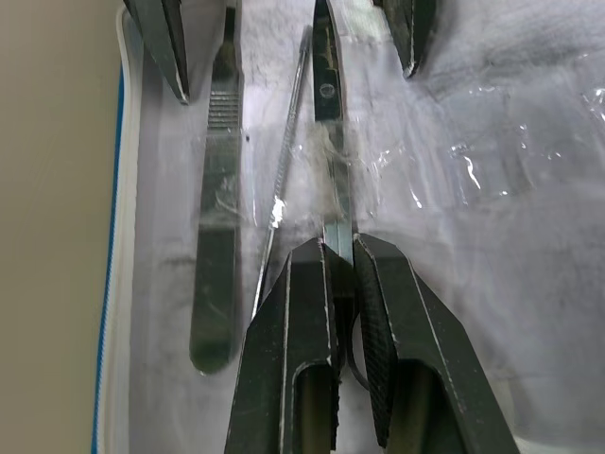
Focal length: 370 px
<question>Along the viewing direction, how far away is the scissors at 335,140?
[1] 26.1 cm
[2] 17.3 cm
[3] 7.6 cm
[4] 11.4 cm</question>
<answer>4</answer>
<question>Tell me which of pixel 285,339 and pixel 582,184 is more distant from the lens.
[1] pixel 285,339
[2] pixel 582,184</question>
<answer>2</answer>
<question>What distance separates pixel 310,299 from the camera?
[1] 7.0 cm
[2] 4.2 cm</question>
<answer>1</answer>
